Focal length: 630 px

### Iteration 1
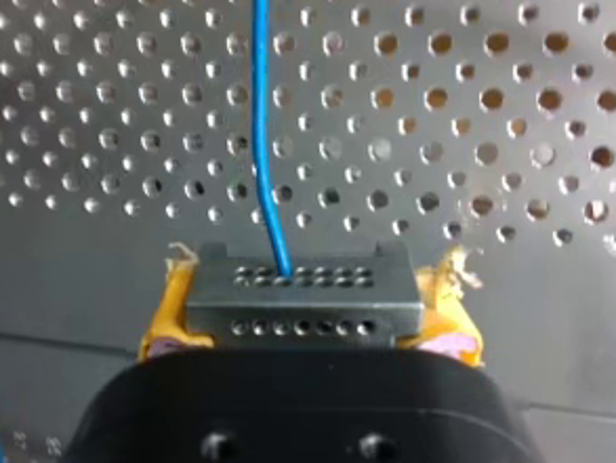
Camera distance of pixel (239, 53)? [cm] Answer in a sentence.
The image puts pixel (239, 53) at a depth of 25.8 cm.

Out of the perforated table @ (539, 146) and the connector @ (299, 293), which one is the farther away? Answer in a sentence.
Seen from the camera, of the perforated table @ (539, 146) and the connector @ (299, 293) the further one is the perforated table.


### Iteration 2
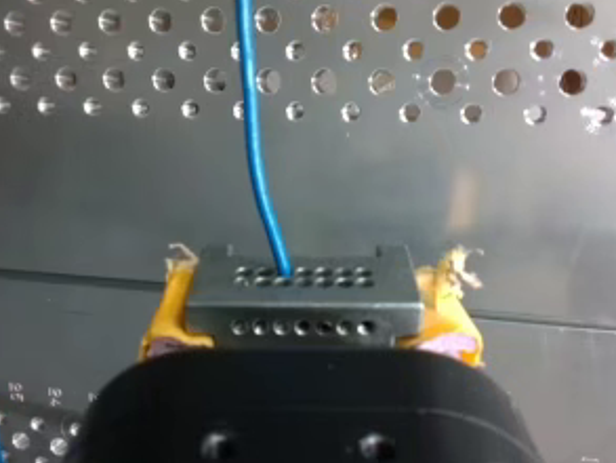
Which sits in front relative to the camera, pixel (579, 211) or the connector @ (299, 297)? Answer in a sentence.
Between the connector @ (299, 297) and pixel (579, 211), the nearer to the camera turns out to be the connector @ (299, 297).

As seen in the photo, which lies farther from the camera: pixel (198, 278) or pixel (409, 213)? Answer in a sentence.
Of the pair pixel (198, 278) and pixel (409, 213), the one farther out is pixel (409, 213).

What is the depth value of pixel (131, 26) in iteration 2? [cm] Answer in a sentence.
The camera depth at pixel (131, 26) in iteration 2 is 23.2 cm.

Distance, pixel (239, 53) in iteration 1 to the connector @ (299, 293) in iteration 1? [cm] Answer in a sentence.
The direct distance between pixel (239, 53) in iteration 1 and the connector @ (299, 293) in iteration 1 works out to 16.7 cm.

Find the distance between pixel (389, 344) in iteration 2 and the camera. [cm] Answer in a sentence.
Relative to the camera, pixel (389, 344) in iteration 2 sits at a depth of 11.7 cm.

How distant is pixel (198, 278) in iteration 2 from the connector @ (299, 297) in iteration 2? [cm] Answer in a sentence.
Measured in 3D, the distance from the connector @ (299, 297) in iteration 2 to pixel (198, 278) in iteration 2 is 2.2 cm.

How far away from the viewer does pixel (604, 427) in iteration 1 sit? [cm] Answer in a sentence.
The range from the camera to pixel (604, 427) in iteration 1 is 24.7 cm.

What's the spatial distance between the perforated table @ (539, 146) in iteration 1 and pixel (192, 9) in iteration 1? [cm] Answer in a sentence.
The real-world distance between the perforated table @ (539, 146) in iteration 1 and pixel (192, 9) in iteration 1 is approximately 14.7 cm.

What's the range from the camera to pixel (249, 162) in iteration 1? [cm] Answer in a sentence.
From where the picture was taken, pixel (249, 162) in iteration 1 is about 26.5 cm away.

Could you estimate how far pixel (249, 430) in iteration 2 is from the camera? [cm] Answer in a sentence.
Measured from the camera, pixel (249, 430) in iteration 2 is 7.4 cm away.

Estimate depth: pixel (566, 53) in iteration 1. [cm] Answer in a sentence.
Looking through the camera, pixel (566, 53) in iteration 1 is about 22.8 cm away.

